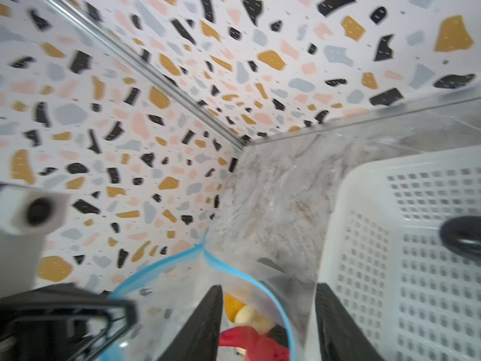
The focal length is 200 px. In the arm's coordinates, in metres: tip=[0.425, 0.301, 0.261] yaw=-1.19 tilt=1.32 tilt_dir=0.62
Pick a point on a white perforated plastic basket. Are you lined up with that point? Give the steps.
White perforated plastic basket: pixel (434, 306)
Going straight down, the gripper lands at: (414, 345)
Offset right in the picture ≈ 0.034 m
Offset up in the picture ≈ 0.029 m
Picture right, in the arm's axes = (cos(yaw), sin(yaw)) = (cos(-1.19), sin(-1.19)) = (0.372, -0.928)
Picture up, in the arm's axes = (-sin(yaw), cos(yaw)) = (0.928, 0.372)
Move = offset right × picture right + offset up × picture up = 0.034 × (0.372, -0.928) + 0.029 × (0.928, 0.372) = (0.040, -0.021) m
New position = tip + move = (0.425, 0.301) + (0.040, -0.021) = (0.465, 0.280) m
Length of the move = √(0.040² + (-0.021)²) = 0.045 m
Lined up (within 0.02 m)? 0.045 ≥ 0.02, so no
